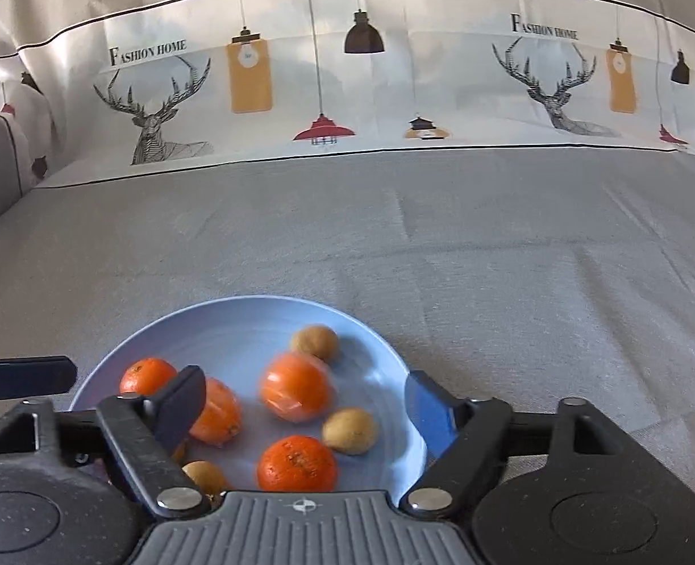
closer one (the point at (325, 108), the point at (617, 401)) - the point at (617, 401)
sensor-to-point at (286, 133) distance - 0.551 m
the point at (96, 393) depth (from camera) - 0.217 m
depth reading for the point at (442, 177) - 0.444 m
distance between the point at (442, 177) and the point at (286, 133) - 0.232 m
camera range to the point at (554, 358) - 0.255 m
